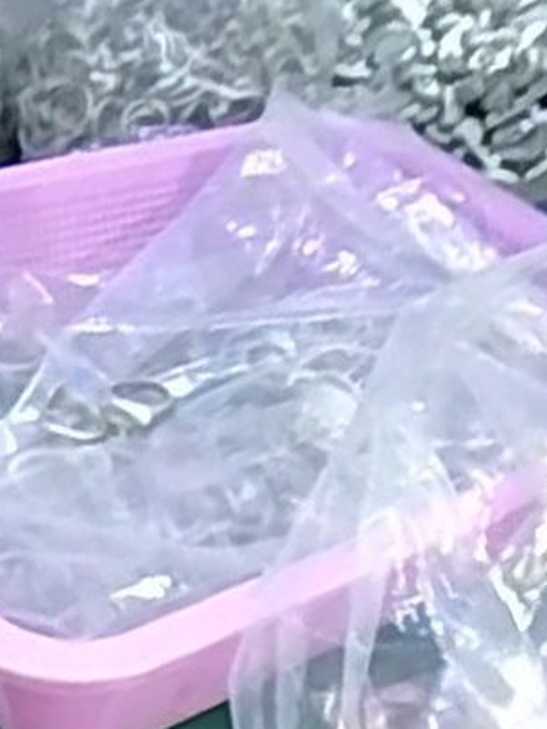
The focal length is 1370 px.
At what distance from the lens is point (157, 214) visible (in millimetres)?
529

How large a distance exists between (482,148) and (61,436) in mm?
380

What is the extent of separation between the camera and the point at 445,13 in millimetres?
870

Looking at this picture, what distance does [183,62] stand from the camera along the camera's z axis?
60.4 cm

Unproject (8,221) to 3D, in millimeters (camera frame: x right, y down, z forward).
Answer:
(-94, -50, 490)

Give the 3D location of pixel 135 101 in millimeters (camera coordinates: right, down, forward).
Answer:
(-59, -110, 600)

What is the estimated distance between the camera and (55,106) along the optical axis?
60.3cm

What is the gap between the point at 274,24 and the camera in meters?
0.637

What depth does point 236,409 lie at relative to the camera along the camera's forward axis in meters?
0.462

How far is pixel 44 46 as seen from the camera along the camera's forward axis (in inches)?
24.06

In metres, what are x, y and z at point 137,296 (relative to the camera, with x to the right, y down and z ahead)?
(-0.050, -0.025, 0.509)

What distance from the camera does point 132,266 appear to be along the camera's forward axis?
51.0cm

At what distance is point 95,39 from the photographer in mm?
608

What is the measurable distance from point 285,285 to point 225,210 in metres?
0.047
